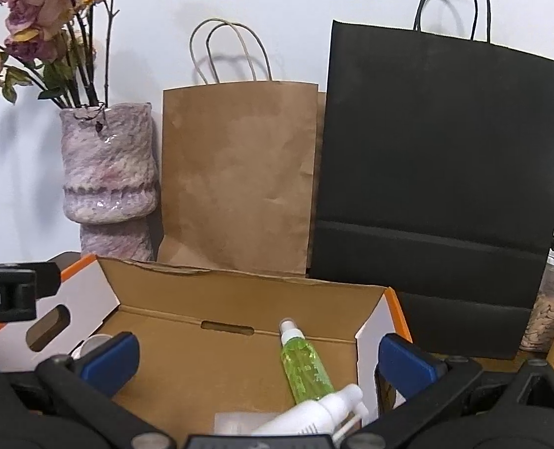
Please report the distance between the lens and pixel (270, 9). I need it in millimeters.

approx. 414mm

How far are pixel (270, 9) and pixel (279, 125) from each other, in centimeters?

approx. 17.0cm

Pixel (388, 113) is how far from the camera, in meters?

approx. 0.323m

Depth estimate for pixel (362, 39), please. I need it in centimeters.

approx. 31.2cm

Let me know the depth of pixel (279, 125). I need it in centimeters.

approx. 39.5cm

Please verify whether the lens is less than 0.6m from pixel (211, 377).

yes

